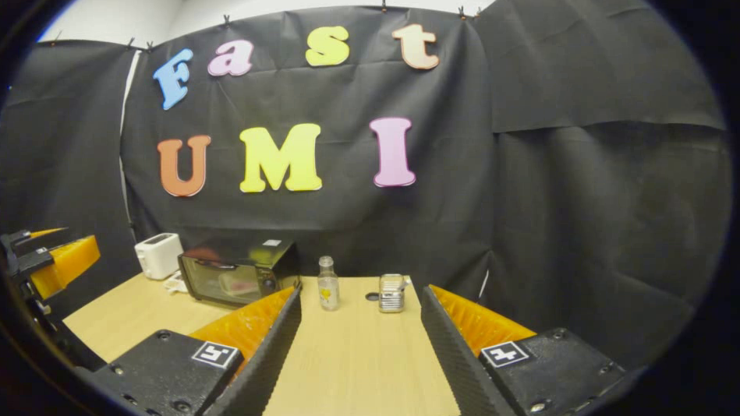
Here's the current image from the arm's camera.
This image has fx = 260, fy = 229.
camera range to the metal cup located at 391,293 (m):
0.699
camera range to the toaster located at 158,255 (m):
0.745
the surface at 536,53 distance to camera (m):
0.552
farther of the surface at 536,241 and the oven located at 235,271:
surface at 536,241
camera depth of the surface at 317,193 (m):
0.991
